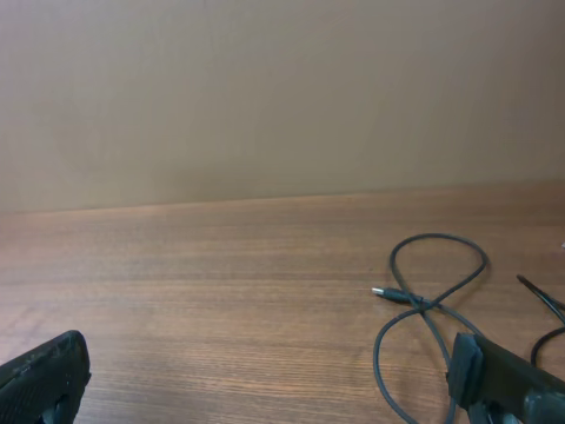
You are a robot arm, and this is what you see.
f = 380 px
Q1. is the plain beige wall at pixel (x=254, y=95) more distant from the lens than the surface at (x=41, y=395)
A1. yes

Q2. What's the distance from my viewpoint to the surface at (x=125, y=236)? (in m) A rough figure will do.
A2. approx. 0.60 m

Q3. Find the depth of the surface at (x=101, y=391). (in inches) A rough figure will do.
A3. approx. 13 in

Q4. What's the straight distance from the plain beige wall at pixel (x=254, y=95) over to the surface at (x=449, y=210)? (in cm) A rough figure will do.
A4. approx. 33 cm

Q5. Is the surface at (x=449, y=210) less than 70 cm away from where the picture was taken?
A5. yes

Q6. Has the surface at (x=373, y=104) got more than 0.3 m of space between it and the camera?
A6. yes

